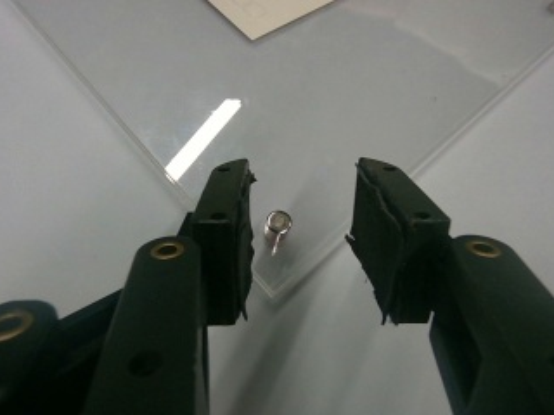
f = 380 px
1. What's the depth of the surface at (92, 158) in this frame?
Roughly 13.1 centimeters.
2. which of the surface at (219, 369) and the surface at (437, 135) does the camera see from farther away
Farther: the surface at (437, 135)
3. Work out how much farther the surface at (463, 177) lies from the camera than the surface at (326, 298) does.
Roughly 2.9 centimeters farther from the camera.
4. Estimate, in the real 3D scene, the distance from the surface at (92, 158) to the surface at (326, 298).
9.3 centimeters
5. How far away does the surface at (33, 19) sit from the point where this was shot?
About 15.7 centimeters from the camera.
